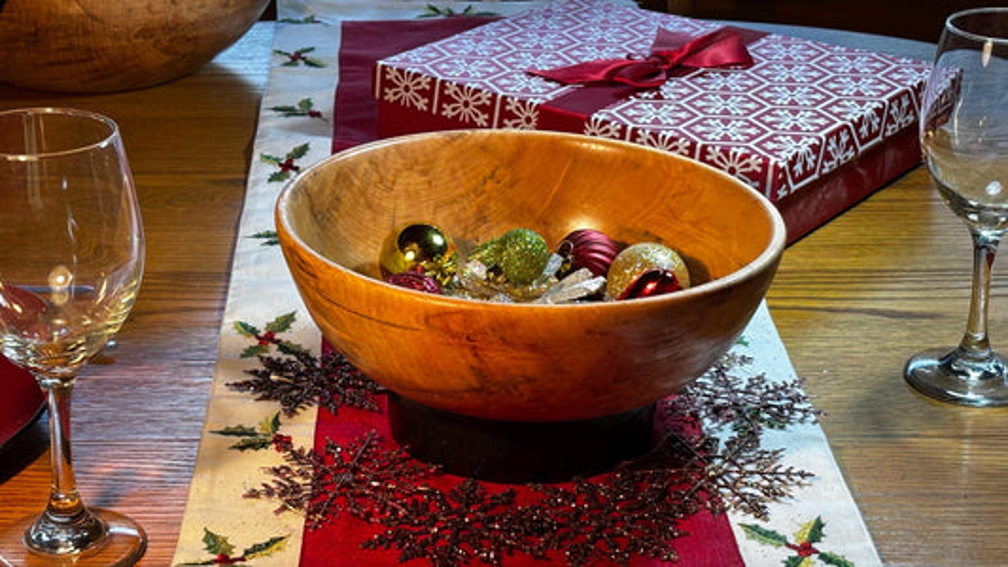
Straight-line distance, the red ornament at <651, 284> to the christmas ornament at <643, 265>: 0.06 meters.
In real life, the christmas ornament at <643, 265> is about 0.05 meters long.
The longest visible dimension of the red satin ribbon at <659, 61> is 0.18 meters.
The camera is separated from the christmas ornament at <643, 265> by 1.21 meters.
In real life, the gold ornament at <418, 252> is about 0.05 meters long.
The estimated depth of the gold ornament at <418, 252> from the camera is 1.25 meters.
